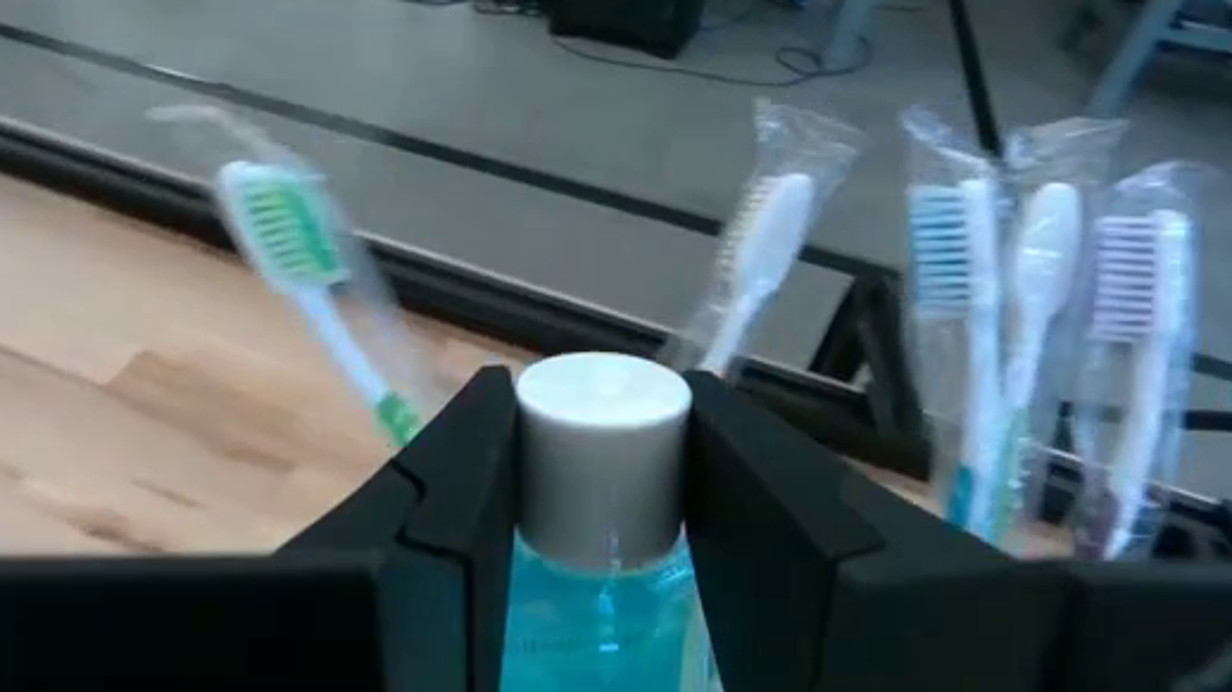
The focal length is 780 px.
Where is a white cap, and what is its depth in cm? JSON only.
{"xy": [605, 400], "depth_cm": 9.3}
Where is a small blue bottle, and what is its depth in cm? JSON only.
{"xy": [605, 626], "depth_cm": 10.1}
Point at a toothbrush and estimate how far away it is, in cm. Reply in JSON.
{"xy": [272, 205], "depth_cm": 15.8}
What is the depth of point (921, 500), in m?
0.308
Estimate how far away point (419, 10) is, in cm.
284.3
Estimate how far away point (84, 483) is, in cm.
28.1
